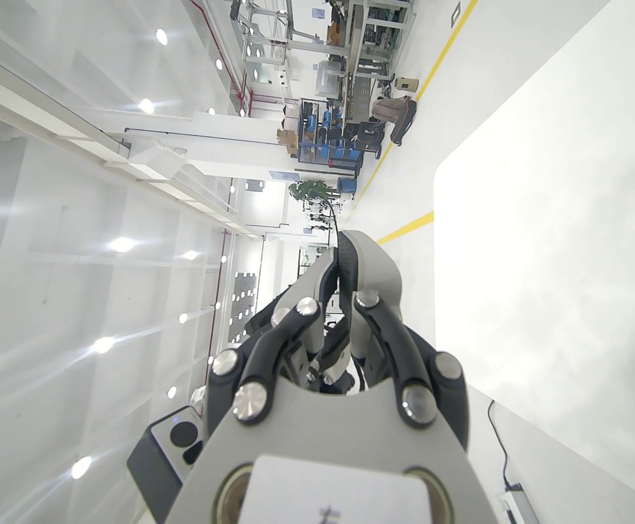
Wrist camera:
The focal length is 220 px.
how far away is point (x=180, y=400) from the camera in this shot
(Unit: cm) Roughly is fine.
582 cm.
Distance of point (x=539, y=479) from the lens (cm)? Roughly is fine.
95 cm.
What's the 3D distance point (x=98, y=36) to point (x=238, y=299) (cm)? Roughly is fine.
686 cm.
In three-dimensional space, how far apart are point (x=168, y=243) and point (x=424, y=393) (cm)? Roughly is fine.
687 cm.
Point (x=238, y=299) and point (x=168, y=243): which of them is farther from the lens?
Point (x=238, y=299).
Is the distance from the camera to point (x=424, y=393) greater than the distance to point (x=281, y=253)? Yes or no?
No.
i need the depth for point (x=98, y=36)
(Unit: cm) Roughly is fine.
333 cm.
